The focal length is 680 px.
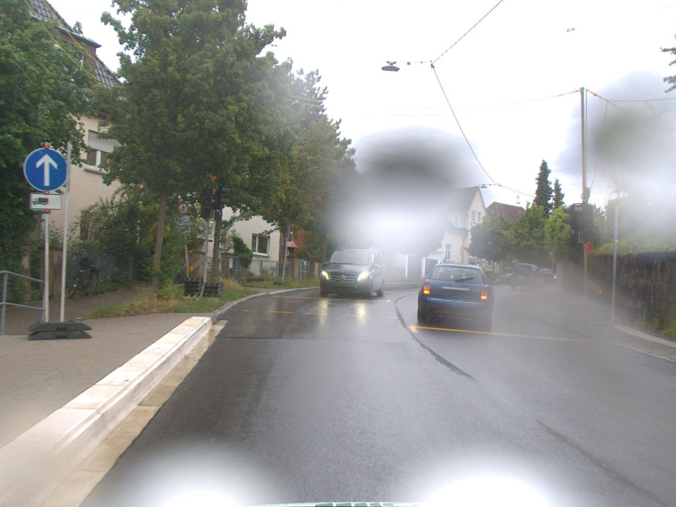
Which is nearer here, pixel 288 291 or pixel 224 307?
pixel 224 307

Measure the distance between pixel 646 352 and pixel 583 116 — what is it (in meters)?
7.40

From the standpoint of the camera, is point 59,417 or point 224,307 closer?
point 59,417

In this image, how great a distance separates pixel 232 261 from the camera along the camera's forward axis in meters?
35.0

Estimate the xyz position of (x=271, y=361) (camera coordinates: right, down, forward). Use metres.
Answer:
(-0.91, 1.40, 9.23)

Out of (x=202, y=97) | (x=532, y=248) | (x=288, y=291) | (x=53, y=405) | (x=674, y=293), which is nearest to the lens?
(x=53, y=405)

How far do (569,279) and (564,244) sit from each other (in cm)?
192

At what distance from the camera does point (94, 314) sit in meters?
14.8

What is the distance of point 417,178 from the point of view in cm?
7617

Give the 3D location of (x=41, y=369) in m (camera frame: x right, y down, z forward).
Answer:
(-3.11, 1.15, 7.15)

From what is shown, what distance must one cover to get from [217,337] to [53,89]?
7.74 meters

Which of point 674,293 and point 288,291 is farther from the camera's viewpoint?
point 288,291

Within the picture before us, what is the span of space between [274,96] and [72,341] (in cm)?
946

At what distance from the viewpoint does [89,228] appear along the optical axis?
24568mm

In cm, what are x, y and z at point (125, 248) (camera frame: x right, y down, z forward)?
(-730, -15, 2342)

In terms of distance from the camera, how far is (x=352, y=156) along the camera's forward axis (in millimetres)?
38304

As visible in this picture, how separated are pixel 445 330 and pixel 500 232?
53.4 metres

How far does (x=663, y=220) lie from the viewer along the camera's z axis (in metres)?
21.9

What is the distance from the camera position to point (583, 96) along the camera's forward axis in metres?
18.3

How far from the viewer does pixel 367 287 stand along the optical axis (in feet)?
81.7

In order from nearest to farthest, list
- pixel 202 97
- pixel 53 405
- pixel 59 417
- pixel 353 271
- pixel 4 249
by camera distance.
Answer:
pixel 59 417, pixel 53 405, pixel 202 97, pixel 4 249, pixel 353 271

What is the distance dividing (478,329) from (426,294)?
4.42ft

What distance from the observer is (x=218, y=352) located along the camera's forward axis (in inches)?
399
